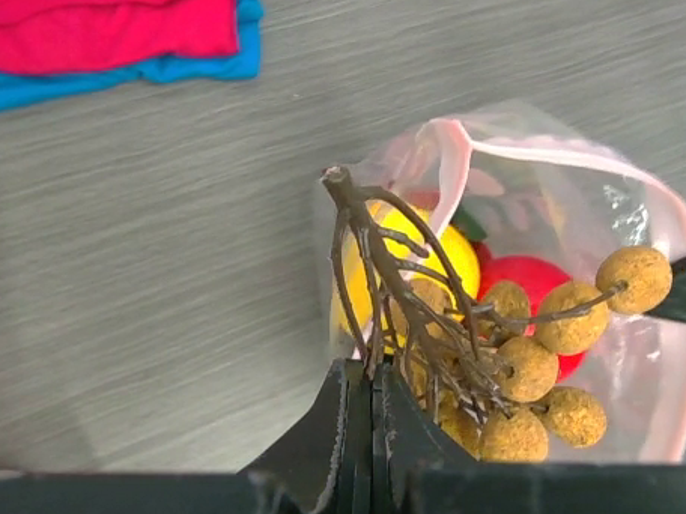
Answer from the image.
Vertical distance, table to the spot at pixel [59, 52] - 0.9 in
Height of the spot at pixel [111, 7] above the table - 1.0 in
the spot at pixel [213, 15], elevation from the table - 1.3 in
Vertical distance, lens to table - 17.4 in
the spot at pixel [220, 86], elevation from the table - 0.0 in
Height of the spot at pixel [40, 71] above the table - 0.9 in
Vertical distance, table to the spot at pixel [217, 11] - 1.3 in
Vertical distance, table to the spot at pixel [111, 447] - 0.0 in
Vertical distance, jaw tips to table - 11.6 in
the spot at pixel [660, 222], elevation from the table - 10.7 in
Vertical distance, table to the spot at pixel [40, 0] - 1.1 in
